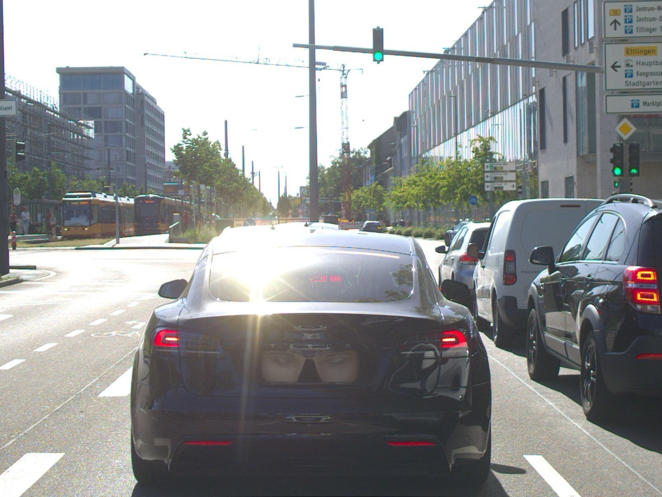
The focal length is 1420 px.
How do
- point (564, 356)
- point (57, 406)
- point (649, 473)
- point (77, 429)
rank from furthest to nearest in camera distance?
1. point (564, 356)
2. point (57, 406)
3. point (77, 429)
4. point (649, 473)

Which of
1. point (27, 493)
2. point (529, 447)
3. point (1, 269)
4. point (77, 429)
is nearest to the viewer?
point (27, 493)

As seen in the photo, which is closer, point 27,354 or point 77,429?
point 77,429

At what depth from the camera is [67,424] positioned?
1048 centimetres

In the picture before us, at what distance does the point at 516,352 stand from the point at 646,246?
21.8 feet

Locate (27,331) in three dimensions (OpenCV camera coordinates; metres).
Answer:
(-3.95, 1.07, 18.47)

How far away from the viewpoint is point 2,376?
13.6 meters

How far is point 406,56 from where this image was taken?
35.0 metres

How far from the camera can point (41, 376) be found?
13.6 meters

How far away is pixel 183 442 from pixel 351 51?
28.4 m

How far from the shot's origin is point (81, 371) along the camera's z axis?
14090 mm

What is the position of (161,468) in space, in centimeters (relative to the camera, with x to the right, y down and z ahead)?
(-91, 117, 760)

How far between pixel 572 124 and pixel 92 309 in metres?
59.7

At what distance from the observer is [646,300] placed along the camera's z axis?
9922 mm

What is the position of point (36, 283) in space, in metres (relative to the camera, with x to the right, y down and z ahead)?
(-6.24, 0.75, 30.08)

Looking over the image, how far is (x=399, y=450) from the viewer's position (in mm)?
6853

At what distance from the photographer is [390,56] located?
34.5 metres

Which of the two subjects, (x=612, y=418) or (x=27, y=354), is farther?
(x=27, y=354)

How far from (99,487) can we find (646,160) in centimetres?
6909

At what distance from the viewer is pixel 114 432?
1017 centimetres

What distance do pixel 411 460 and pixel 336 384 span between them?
527 millimetres

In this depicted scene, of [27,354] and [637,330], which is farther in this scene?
[27,354]

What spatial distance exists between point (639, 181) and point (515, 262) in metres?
48.1
